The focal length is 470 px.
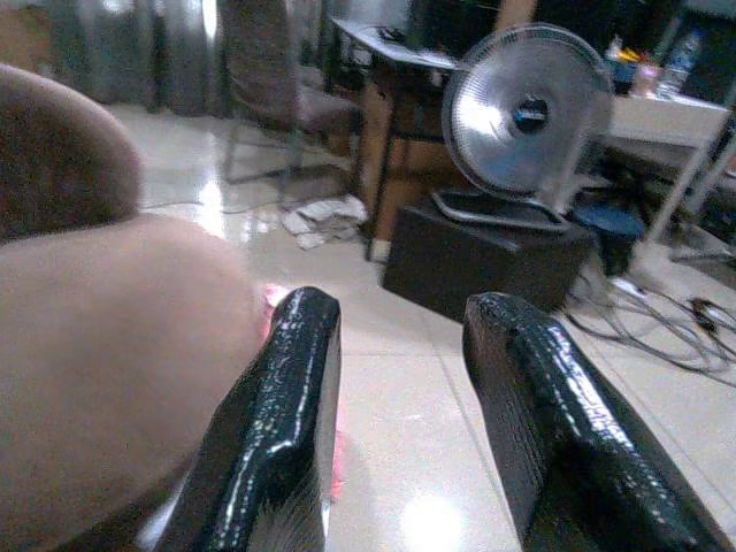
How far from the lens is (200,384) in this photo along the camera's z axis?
24.20 inches

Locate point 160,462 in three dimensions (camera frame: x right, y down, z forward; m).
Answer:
(-0.239, 0.218, 0.538)

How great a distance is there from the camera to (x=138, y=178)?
0.96 m

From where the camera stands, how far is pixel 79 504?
47.9cm

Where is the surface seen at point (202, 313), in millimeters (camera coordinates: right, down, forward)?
(-248, 60, 702)

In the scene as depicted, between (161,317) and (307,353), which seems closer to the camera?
(307,353)

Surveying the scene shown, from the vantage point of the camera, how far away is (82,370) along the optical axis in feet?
1.85

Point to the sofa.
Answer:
(104,334)

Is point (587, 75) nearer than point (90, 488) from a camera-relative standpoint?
No

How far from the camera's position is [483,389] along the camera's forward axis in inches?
3.41

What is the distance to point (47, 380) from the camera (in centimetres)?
54.5

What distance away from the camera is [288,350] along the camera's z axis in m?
0.07

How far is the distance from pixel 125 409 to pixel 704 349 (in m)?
1.58

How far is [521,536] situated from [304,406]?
37mm

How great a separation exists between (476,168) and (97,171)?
87.9 cm

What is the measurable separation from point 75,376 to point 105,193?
45.9 cm

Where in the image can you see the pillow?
(276, 297)

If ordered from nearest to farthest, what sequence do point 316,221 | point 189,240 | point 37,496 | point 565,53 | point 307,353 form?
1. point 307,353
2. point 37,496
3. point 189,240
4. point 565,53
5. point 316,221

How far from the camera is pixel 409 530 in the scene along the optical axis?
85.0 centimetres
